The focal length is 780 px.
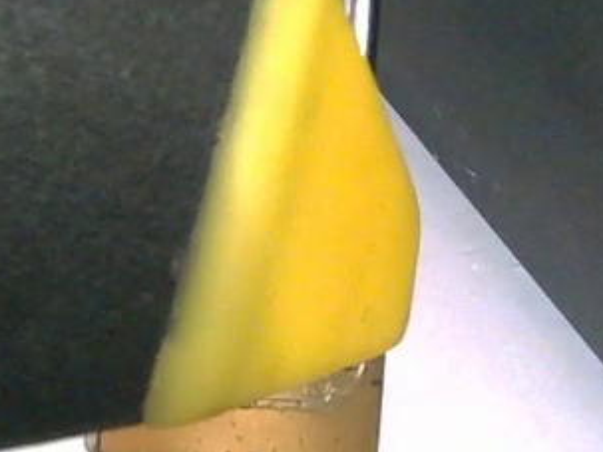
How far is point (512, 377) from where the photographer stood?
0.486ft

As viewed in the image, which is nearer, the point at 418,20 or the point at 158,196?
the point at 158,196

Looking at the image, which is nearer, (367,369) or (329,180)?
(329,180)

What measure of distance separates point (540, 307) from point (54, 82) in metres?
0.127

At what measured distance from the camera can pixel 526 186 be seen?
128 millimetres

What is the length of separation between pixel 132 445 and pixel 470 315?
0.311 feet

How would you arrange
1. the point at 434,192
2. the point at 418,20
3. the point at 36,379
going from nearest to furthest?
1. the point at 36,379
2. the point at 418,20
3. the point at 434,192

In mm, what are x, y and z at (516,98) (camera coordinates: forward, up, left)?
(115, 18, -31)

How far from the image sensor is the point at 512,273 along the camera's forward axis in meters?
0.153

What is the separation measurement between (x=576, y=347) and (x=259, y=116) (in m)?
0.118

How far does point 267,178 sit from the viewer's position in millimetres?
48

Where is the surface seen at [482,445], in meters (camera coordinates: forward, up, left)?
(0.145, -0.040, -0.032)

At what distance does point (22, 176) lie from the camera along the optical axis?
0.126 feet

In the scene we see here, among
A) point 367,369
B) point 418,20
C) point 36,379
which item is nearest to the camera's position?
point 36,379

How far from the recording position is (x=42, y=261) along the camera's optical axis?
39 millimetres

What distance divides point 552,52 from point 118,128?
0.074 m

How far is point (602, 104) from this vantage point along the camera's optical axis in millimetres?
99

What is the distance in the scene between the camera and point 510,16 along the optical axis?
0.104 m

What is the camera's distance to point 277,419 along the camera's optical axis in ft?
0.242

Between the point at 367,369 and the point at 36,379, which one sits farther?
the point at 367,369

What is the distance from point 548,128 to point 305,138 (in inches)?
2.77

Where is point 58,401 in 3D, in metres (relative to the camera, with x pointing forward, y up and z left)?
(0.040, -0.009, 0.013)

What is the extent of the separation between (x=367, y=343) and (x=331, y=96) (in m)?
0.024
